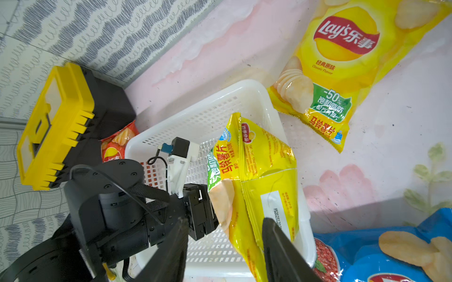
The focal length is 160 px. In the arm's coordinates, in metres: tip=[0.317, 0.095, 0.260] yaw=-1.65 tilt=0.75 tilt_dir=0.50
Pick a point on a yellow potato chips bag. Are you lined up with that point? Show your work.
Yellow potato chips bag: pixel (361, 34)
Where the gripper would land if lowered straight down: (281, 183)
Gap right in the picture ≈ 0.124 m
Gap up in the picture ≈ 0.203 m
Picture right, in the arm's axes = (cos(yaw), sin(yaw)) = (cos(-1.65), sin(-1.65)) = (-0.079, -0.997)
Picture up, in the arm's axes = (-sin(yaw), cos(yaw)) = (0.997, -0.079)
Move = gap right × picture right + gap up × picture up = 0.124 × (-0.079, -0.997) + 0.203 × (0.997, -0.079) = (0.193, -0.140) m
New position = tip + move = (0.317, 0.095) + (0.193, -0.140) = (0.510, -0.045) m
Length of the move = √(0.193² + (-0.140)²) = 0.238 m
Lined up (within 0.02 m)? 0.238 ≥ 0.02, so no
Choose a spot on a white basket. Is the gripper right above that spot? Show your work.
White basket: pixel (198, 124)
Where the gripper would land if lowered straight down: (281, 183)
Gap right in the picture ≈ -0.154 m
Gap up in the picture ≈ 0.110 m
Picture right, in the arm's axes = (cos(yaw), sin(yaw)) = (cos(-1.65), sin(-1.65)) = (-0.079, -0.997)
Picture up, in the arm's axes = (-sin(yaw), cos(yaw)) = (0.997, -0.079)
Move = gap right × picture right + gap up × picture up = -0.154 × (-0.079, -0.997) + 0.110 × (0.997, -0.079) = (0.122, 0.145) m
New position = tip + move = (0.317, 0.095) + (0.122, 0.145) = (0.439, 0.240) m
Length of the move = √(0.122² + 0.145²) = 0.189 m
Lined up (within 0.02 m)? 0.189 ≥ 0.02, so no
